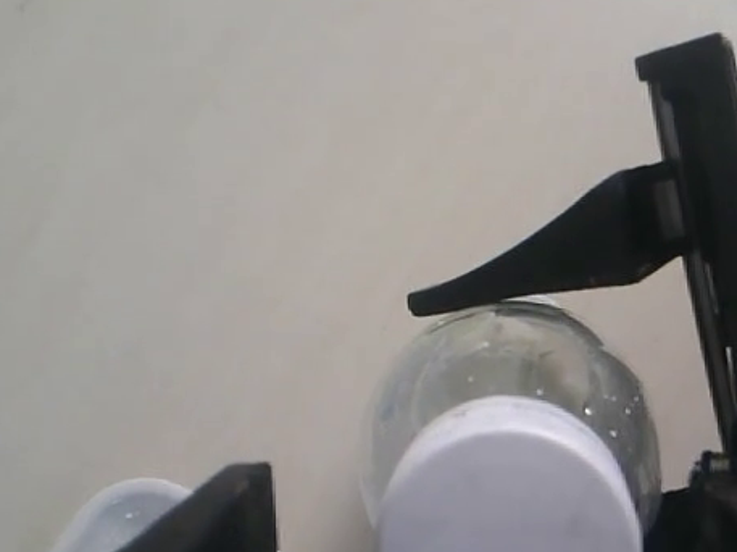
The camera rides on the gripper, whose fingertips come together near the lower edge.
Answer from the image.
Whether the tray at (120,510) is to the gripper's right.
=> no
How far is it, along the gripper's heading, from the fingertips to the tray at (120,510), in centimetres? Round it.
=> Looks like 18 centimetres.
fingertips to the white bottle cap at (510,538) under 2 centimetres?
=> yes
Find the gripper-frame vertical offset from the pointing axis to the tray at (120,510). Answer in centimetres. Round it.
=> It's 12 centimetres down.
